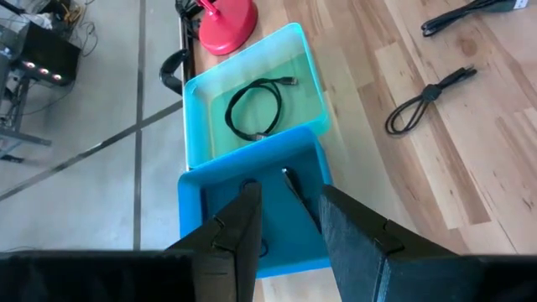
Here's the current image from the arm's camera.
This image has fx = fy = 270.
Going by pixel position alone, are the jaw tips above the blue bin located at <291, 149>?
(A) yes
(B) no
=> B
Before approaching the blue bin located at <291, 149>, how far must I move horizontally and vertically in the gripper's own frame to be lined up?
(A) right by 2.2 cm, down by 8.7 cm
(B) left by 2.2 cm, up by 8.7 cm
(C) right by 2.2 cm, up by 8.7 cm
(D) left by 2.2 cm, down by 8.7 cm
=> A
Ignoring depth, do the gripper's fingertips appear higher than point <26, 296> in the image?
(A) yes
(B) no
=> A
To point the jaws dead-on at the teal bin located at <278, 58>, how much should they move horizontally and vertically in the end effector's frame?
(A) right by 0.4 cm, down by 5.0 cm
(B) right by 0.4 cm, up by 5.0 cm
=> B
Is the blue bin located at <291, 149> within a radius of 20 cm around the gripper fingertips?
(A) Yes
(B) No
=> B
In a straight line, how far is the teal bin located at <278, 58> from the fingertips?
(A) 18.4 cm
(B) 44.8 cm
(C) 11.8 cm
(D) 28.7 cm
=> B
